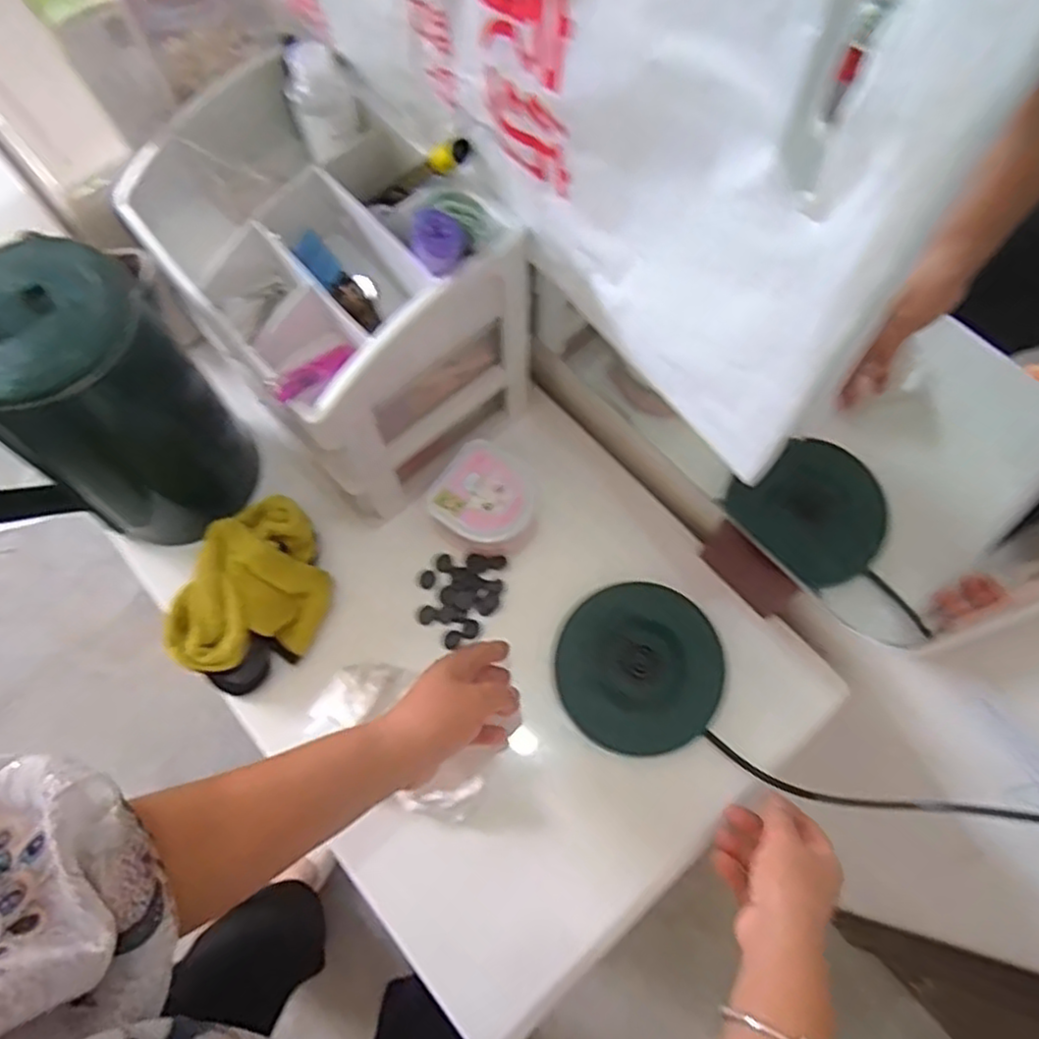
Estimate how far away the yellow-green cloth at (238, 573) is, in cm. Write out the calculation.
Edges: (288, 498), (288, 660)
Real span ≈ 13.5 cm
Span in pixels = 660 − 498 = 162 px
Focal length ≈ 710 px
Distance from the camera = focal length × real span ÷ span in pixels = 710 × 13.5 ÷ 162 = 59.2 cm
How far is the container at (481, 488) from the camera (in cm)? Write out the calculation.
Edges: (444, 471), (529, 534)
Real span ≈ 9.4 cm
Span in pixels = √((529 − 444)² + (534 − 471)²) = 106 px
Distance from the camera = focal length × real span ÷ span in pixels = 710 × 9.4 ÷ 106 = 63.0 cm
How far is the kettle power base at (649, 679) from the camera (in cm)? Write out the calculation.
Edges: (639, 581), (639, 757)
Real span ≈ 14.8 cm
Span in pixels = 757 − 581 = 176 px
Distance from the camera = focal length × real span ÷ span in pixels = 710 × 14.8 ÷ 176 = 59.7 cm
